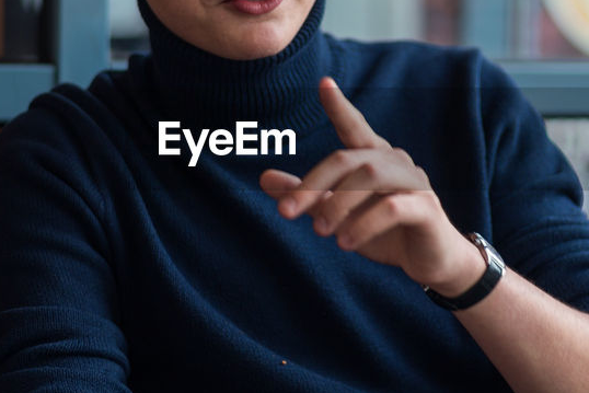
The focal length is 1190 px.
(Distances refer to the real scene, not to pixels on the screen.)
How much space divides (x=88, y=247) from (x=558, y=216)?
479 millimetres

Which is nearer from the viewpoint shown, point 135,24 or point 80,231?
point 80,231

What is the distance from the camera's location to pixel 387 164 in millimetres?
911

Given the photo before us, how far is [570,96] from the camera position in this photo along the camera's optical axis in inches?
79.3

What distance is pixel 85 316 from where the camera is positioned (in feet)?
3.55

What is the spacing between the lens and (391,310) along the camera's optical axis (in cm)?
117

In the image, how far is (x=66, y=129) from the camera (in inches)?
46.1

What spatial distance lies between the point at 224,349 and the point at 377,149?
300 mm

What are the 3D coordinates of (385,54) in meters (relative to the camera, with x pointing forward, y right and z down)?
(1.24, 0.10, -0.15)

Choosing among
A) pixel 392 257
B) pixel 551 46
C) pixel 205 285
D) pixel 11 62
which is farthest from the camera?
pixel 551 46

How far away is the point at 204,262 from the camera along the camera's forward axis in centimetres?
115

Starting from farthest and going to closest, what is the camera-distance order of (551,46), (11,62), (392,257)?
1. (551,46)
2. (11,62)
3. (392,257)

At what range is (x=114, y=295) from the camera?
113cm

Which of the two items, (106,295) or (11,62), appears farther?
(11,62)

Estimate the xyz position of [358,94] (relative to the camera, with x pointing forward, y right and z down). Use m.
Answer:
(1.18, 0.06, -0.10)

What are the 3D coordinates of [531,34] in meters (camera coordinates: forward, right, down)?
(5.94, 1.19, -0.82)

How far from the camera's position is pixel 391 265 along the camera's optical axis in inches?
41.1

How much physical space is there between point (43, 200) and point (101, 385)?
0.19m

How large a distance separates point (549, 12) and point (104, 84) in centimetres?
511

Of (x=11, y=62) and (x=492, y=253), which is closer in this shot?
(x=492, y=253)

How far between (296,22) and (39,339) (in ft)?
1.21

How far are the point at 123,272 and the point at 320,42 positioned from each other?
11.7 inches

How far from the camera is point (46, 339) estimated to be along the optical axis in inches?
41.7
